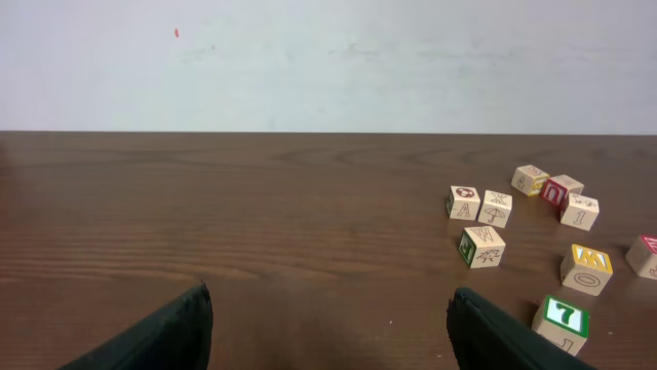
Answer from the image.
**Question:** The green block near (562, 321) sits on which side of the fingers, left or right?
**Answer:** Going by the photo, right.

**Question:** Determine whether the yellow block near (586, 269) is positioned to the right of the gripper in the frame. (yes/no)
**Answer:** yes

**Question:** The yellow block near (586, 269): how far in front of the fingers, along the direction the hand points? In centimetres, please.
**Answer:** 16.7 centimetres ahead.

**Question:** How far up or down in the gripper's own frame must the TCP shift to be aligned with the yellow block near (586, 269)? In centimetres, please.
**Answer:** It's 12.9 centimetres down in the gripper's frame.

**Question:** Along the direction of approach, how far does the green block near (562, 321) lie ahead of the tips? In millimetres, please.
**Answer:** Around 108 millimetres forward.

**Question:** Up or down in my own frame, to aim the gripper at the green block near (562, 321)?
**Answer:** It's down in the gripper's frame.

